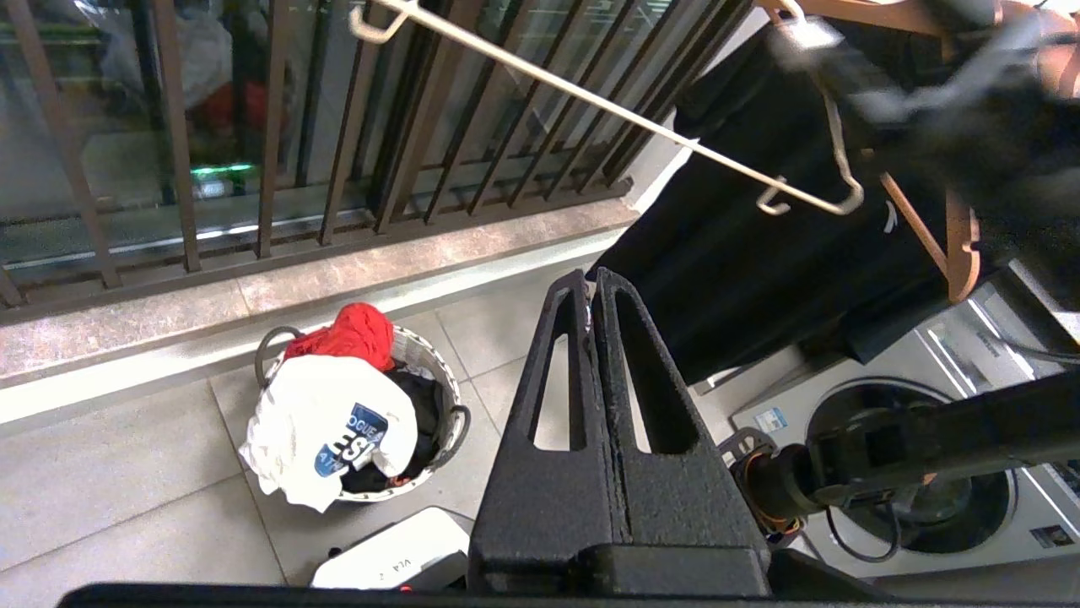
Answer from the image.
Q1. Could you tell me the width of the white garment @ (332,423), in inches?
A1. 11.1in.

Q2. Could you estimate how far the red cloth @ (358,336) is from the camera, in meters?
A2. 1.101m.

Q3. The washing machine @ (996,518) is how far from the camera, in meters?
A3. 1.377m.

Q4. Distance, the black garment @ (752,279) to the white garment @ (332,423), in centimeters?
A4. 75.9cm.

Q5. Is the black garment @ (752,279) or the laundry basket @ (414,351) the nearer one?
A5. The black garment.

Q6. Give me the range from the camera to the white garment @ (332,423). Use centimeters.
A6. 93.4cm.

